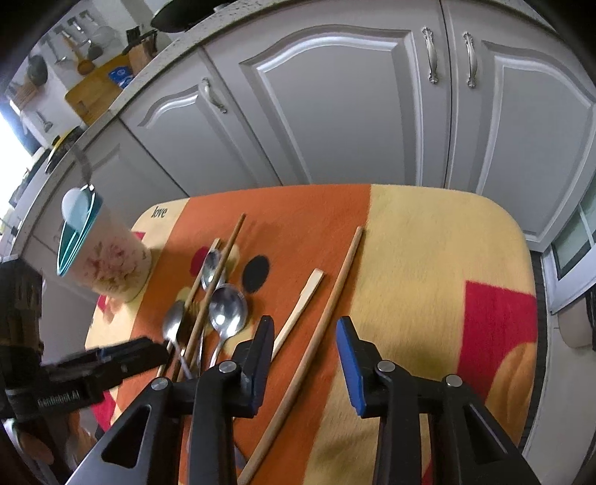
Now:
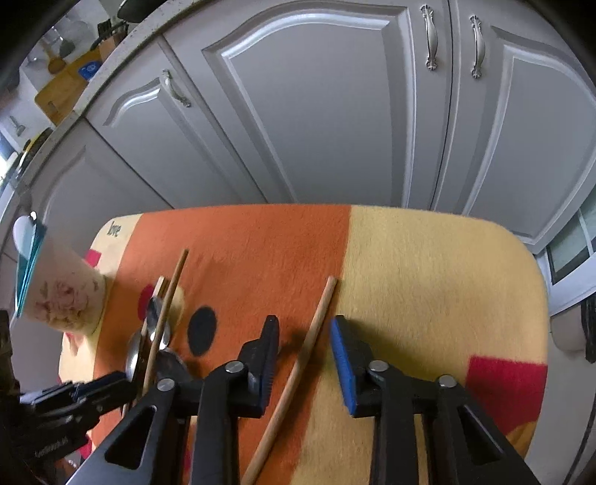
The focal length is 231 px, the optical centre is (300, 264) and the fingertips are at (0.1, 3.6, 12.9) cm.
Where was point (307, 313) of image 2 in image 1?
[341, 255]
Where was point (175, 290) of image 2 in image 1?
[232, 246]
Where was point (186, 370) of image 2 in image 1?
[244, 303]
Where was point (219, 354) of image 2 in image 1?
[271, 289]
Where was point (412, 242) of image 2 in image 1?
[419, 208]
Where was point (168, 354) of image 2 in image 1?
[228, 289]
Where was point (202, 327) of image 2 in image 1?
[256, 271]
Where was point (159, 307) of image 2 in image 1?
[218, 258]
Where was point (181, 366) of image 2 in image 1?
[240, 299]
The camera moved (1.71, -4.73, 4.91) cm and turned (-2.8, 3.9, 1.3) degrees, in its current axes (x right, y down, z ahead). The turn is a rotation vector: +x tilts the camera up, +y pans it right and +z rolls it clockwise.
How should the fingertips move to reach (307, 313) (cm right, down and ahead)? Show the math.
In image 1: (341, 255)
Lens distortion: small
With the camera's turn undone = (341, 255) rotated by (2.8, -3.9, -1.3) degrees = (325, 243)
Disparity in y = 243 - 313 = -70 px
Pixels from centre = 243 - 264 = -21 px
Depth = (focal length * move down - pixels from centre * move ahead) / disparity = (231 * (-4.73) - (-21) * 4.91) / (-70) = (-1092.63 - (-103.11)) / (-70) = -989.52 / (-70) = 14.1 cm
Right of the camera = (x - centre x) * depth / focal length = (307 - 300) * 14.1 / 231 = 0.4 cm
Down from the camera = (y - centre y) * depth / focal length = (313 - 264) * 14.1 / 231 = 3.0 cm
From the fingertips = (right, down, depth) - fingertips = (0.4, 3.0, 14.1) - (0.1, 3.6, 12.9) = (0.3, -0.6, 1.2) cm
Between the fingers? maybe
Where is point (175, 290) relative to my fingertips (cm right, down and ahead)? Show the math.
In image 1: (232, 246)
Lens distortion: too large to triangulate
Depth ≈ 17.3 cm
Right of the camera ≈ -10.5 cm
Down from the camera ≈ 2.2 cm
From the fingertips = (right, down, depth) - fingertips = (-10.5, 2.2, 17.3) - (0.1, 3.6, 12.9) = (-10.6, -1.4, 4.4) cm
Between the fingers? no
